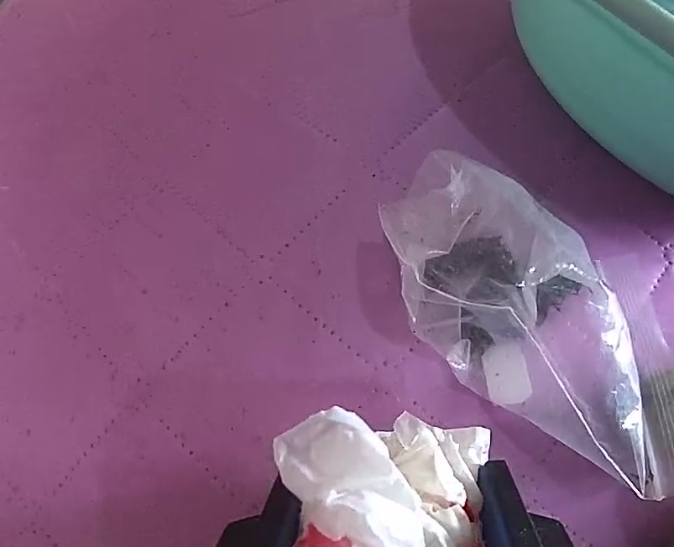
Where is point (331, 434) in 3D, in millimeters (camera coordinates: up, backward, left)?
(-29, -90, 1)

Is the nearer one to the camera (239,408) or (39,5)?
(239,408)

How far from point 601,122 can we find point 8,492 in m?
0.266

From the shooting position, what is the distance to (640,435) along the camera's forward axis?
112 millimetres

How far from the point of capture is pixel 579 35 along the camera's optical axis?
0.522 ft

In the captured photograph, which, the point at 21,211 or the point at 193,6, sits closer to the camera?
the point at 21,211

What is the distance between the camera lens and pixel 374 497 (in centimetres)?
8.4

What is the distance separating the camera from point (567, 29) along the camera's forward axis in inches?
6.48

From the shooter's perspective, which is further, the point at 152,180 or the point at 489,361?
the point at 152,180

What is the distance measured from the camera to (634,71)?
0.146 m

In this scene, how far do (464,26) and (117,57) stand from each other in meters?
0.179

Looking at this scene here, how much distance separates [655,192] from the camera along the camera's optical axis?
0.199 meters

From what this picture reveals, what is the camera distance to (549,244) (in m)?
0.114

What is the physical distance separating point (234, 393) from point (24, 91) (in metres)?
0.206

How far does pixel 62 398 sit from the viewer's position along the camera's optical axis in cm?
16.1

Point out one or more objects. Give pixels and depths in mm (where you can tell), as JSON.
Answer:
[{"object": "purple quilted table", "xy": [106, 234], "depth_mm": 189}, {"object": "clear zip bag", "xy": [517, 309]}]

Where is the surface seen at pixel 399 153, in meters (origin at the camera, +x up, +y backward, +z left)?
(0.049, -0.205, -0.025)

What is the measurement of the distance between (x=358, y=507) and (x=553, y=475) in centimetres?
9.8
